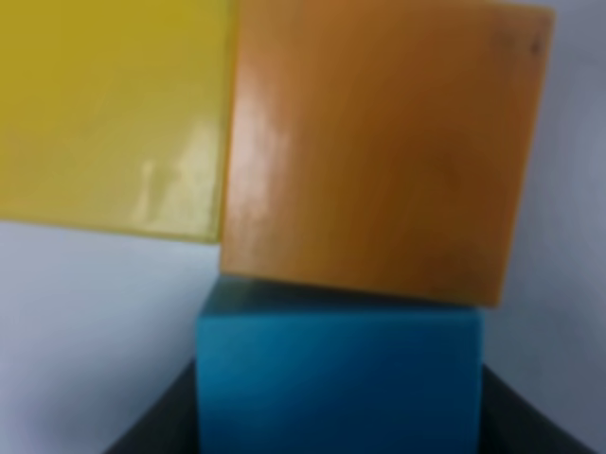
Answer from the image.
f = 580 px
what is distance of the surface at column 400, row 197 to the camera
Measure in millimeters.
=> 79
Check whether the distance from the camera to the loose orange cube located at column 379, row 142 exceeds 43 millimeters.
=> yes
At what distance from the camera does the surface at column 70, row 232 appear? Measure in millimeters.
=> 115
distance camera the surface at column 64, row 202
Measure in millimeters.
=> 76
